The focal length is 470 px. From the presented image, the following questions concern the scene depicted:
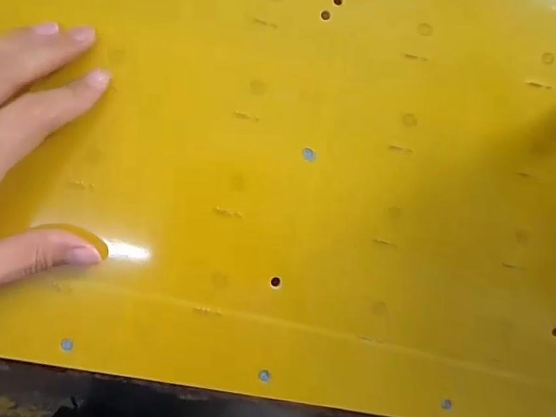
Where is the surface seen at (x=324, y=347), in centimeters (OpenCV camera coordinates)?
(2.1, 6.7, 24.2)

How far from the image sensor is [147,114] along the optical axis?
217 mm

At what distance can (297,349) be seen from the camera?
0.239 m

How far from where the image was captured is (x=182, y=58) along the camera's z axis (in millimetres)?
218

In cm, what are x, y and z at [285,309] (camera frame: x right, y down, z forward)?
(0.2, 4.8, 23.6)

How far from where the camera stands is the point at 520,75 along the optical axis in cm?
25.3

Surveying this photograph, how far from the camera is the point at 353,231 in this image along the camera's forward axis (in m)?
0.237

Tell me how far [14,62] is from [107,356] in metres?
0.137

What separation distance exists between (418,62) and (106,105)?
15.8 cm

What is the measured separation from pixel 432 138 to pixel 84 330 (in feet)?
0.638

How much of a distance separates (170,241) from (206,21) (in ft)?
0.361

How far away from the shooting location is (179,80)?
0.218m

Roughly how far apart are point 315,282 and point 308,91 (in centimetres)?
9.4

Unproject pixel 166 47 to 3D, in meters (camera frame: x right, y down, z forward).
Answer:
(-0.055, -0.079, 0.216)

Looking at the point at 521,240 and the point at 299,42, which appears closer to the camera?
the point at 299,42

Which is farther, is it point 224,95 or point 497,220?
point 497,220

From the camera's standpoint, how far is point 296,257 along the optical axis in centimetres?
23.4

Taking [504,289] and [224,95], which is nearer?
[224,95]

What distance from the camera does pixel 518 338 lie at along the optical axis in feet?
0.866

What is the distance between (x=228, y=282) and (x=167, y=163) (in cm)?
6.5

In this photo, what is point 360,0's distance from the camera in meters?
0.234
